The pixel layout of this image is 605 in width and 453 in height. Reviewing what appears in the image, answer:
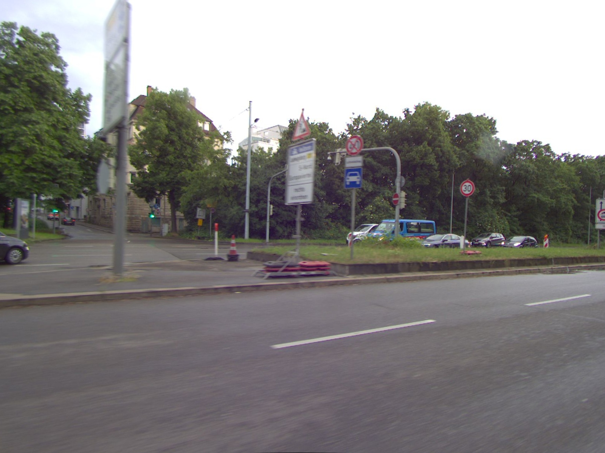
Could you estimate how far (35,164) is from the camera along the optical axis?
3033cm

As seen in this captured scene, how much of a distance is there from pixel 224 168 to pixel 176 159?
445 inches

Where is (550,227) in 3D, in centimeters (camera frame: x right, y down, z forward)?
(4068, 7, 6137)

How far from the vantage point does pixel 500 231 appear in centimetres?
5071

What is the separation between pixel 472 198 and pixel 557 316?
49318mm

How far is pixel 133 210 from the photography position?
5483 cm

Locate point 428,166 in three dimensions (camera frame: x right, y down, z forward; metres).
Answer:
(13.75, -6.34, 40.93)

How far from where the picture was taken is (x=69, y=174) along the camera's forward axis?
111 ft

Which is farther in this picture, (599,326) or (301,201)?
(301,201)

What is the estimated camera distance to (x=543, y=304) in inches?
302

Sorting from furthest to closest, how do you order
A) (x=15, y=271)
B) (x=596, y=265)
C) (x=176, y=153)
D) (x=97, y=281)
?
(x=176, y=153)
(x=596, y=265)
(x=15, y=271)
(x=97, y=281)

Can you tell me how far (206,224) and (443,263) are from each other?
1210 inches

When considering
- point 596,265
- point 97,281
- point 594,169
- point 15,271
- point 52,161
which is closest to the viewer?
point 97,281

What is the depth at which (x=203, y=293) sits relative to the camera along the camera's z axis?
7526mm

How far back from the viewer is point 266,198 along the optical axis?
3382 cm

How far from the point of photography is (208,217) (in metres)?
38.4

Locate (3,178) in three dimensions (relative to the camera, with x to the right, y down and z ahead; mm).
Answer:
(-24872, -3854, 30861)

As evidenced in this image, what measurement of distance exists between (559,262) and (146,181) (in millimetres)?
38992

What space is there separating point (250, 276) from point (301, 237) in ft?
84.1

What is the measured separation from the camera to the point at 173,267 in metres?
11.3

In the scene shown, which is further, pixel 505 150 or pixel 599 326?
pixel 505 150

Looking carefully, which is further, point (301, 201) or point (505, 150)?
point (505, 150)

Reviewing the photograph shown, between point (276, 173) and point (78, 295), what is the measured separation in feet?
92.3
